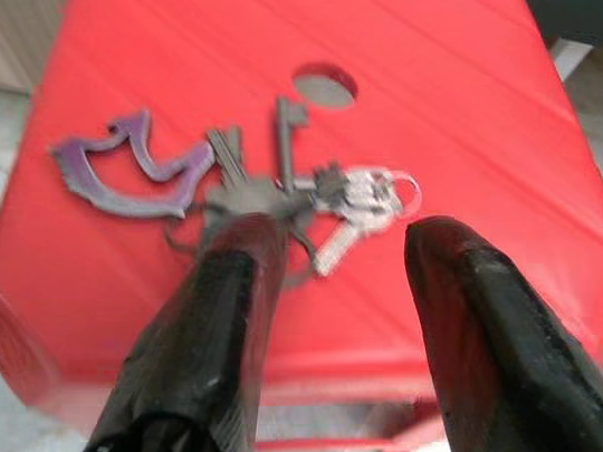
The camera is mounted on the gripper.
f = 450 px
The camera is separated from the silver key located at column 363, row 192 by 179 mm.
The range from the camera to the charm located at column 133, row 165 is 184 mm.
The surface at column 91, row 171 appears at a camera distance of 177 mm.
